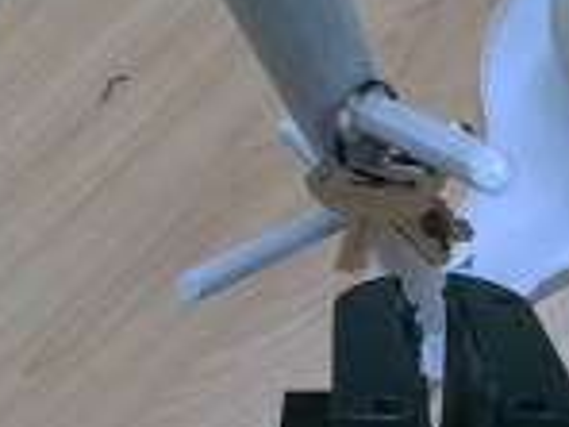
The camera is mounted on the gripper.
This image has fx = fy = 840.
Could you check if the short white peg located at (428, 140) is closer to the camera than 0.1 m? no
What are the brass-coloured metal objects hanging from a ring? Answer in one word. Keys
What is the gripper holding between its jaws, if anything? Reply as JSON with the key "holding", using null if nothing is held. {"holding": null}
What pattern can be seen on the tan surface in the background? It has a light wood grain with streaks running diagonally.
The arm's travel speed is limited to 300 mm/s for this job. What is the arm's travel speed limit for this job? 300 mm/s
